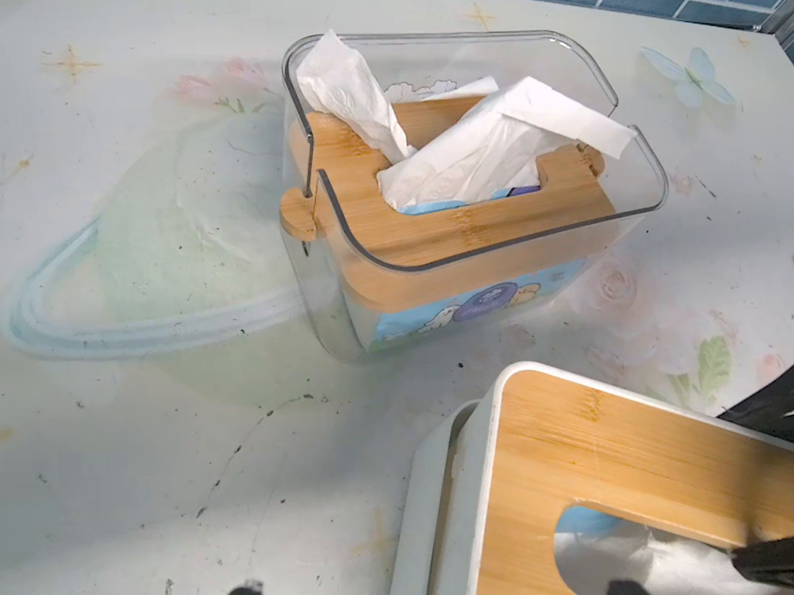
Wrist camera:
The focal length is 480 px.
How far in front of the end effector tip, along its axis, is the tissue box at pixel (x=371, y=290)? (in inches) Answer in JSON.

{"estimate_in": 5.3}

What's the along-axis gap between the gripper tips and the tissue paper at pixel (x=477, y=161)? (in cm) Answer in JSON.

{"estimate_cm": 17.6}

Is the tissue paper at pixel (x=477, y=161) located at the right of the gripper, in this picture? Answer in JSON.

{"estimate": true}

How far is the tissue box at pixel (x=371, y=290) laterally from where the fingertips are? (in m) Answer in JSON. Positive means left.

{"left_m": 0.028}

